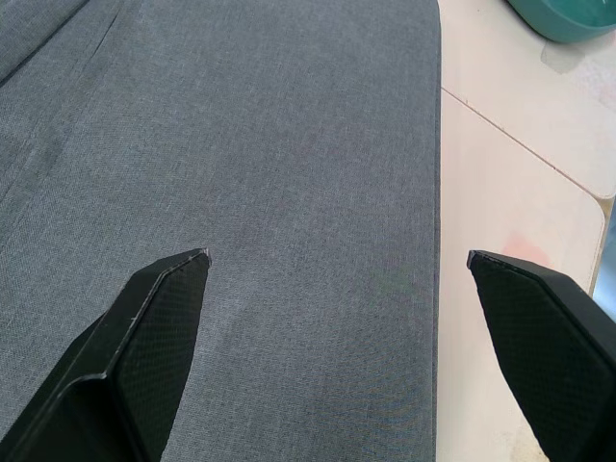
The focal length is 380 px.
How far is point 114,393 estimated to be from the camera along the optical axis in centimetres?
5.8

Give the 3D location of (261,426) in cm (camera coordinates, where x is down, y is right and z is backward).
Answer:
(8.0, -1.8, -15.5)

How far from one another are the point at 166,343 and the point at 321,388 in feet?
0.363

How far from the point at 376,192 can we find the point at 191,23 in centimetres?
15.5

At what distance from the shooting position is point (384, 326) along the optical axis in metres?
0.188

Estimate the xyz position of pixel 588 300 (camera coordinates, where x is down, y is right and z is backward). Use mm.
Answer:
(13, 53, -69)

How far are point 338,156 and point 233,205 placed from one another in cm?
7.2

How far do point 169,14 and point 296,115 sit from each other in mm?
102

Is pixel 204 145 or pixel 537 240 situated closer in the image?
pixel 204 145

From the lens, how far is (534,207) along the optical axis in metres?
0.288

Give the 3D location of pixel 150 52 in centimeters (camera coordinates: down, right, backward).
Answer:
(-10.3, -8.9, -21.4)

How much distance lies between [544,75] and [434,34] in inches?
5.82

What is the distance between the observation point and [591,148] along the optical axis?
34.2 cm

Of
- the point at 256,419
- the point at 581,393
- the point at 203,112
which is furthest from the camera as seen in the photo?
the point at 203,112

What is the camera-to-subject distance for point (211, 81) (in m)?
0.218

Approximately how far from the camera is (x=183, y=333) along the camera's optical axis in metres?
0.084

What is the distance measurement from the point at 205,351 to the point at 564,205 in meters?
0.295

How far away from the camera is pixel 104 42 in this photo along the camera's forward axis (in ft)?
0.682

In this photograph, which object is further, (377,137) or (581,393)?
(377,137)

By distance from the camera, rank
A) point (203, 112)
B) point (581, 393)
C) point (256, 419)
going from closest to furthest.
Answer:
point (581, 393), point (256, 419), point (203, 112)

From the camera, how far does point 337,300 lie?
18.7 centimetres

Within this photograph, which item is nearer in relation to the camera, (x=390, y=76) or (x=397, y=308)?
(x=397, y=308)

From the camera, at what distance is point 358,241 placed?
20.4 cm
